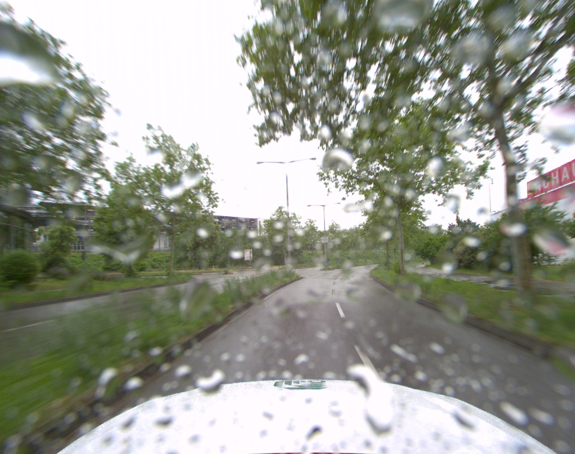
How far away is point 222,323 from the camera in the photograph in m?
7.64

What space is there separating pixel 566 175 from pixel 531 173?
3282cm

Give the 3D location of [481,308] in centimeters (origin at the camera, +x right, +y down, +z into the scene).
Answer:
(463, 192, 734)

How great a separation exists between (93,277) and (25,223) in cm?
653

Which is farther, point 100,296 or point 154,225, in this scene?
point 154,225

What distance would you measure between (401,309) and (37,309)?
12.4 m

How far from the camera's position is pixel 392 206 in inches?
1128

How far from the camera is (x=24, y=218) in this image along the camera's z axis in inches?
1007

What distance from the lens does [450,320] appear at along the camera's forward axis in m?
8.02

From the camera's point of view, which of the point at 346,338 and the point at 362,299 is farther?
the point at 362,299

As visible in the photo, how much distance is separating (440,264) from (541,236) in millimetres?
27083

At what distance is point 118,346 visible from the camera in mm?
4071

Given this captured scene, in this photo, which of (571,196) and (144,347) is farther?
(571,196)

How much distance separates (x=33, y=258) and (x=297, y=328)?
19411mm

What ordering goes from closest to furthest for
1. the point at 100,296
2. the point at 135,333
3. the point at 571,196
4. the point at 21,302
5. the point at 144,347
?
1. the point at 144,347
2. the point at 135,333
3. the point at 21,302
4. the point at 100,296
5. the point at 571,196

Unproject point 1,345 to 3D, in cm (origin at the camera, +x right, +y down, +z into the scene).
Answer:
(-357, 146, 394)

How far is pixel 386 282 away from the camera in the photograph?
19.8 m

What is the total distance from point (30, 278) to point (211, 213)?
45.2 feet

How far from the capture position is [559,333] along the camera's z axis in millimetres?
5376

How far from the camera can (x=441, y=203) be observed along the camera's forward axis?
21.6m

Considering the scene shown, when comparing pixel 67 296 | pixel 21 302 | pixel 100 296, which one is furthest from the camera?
pixel 100 296

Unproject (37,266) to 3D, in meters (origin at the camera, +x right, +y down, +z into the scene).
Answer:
(-14.78, 2.38, 19.07)

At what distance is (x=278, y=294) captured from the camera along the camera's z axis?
579 inches
